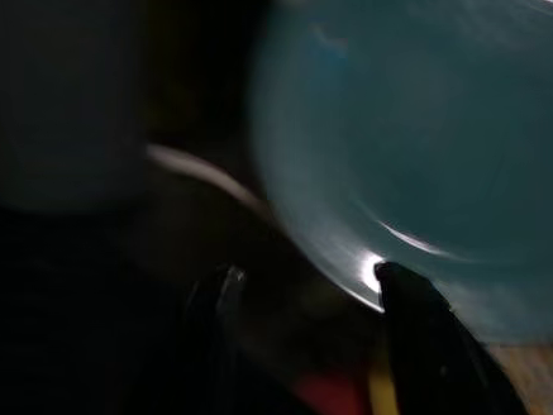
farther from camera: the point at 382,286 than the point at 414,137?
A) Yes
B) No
B
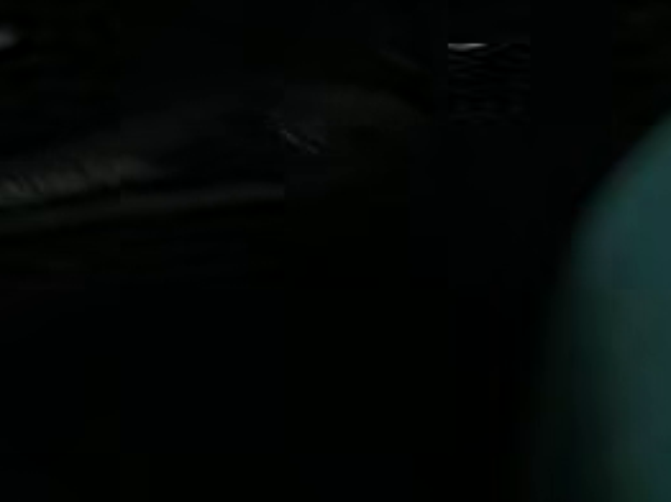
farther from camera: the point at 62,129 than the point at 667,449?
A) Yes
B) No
A
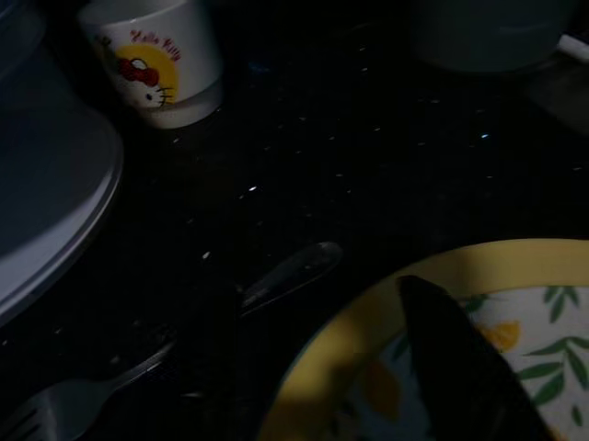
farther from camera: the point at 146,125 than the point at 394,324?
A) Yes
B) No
A
